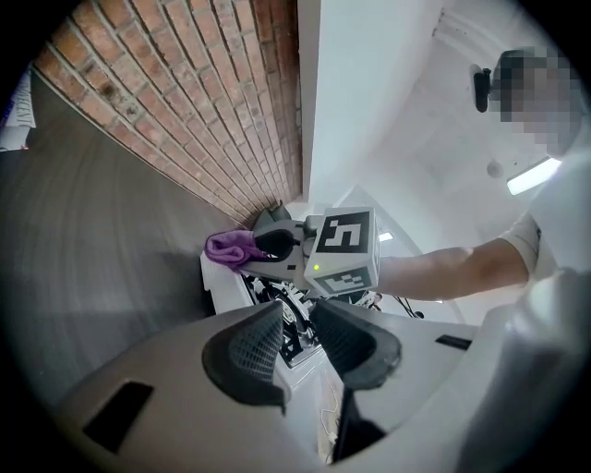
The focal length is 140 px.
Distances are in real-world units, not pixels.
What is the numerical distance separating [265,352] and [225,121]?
2.196 ft

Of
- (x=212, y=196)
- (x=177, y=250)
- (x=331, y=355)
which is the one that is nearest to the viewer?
(x=331, y=355)

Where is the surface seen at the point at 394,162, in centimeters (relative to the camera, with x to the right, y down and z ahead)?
(149.3, -108.6, 176.9)

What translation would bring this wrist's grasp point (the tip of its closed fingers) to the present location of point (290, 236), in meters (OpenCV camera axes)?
(-0.019, -0.047, 0.094)

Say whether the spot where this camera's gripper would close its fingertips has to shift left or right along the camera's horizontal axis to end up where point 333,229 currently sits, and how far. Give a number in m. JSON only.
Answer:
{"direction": "right", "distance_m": 0.031}

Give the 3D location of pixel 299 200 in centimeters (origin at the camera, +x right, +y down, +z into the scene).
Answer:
(2.3, -36.9, 160.4)

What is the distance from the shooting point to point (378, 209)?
175.2cm

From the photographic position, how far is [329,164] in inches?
45.02

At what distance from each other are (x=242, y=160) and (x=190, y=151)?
0.272 meters

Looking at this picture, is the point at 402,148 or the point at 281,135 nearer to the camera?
the point at 281,135

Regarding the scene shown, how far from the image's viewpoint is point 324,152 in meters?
0.920

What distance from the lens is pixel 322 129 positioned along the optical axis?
0.679 m

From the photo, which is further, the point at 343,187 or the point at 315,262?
the point at 343,187

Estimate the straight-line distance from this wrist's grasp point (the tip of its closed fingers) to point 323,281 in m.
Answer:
0.029

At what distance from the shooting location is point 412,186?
1.692 meters

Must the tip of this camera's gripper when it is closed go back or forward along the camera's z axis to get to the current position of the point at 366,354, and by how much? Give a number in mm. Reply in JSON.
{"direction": "back", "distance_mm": 59}

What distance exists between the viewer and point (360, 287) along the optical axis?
0.470 feet

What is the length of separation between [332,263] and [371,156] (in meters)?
2.301

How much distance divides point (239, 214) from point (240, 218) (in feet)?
0.182

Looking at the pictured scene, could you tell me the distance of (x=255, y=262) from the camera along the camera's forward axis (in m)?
0.188

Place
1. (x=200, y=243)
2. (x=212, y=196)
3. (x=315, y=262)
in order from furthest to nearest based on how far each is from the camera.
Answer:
1. (x=212, y=196)
2. (x=200, y=243)
3. (x=315, y=262)

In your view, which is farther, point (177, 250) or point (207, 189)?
point (207, 189)

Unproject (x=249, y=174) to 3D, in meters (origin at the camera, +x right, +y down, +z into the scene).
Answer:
(-0.282, -0.345, 0.768)

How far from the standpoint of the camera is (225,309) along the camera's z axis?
18.9 centimetres

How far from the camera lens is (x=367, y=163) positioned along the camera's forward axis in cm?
177.3

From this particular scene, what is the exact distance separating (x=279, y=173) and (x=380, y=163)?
168.7 centimetres

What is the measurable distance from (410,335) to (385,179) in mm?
2207
